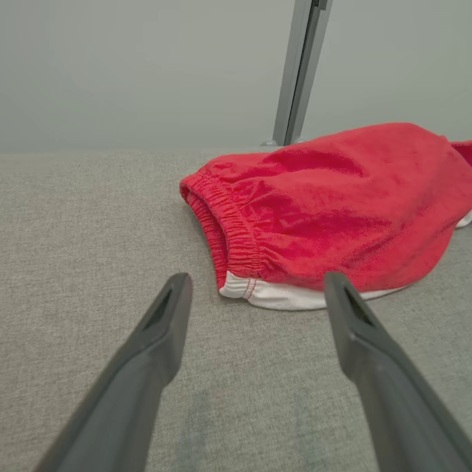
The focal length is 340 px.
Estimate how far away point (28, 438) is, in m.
0.13
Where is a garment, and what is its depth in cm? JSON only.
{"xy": [349, 204], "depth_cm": 20.3}
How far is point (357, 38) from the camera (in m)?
0.60
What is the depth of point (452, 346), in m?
0.20
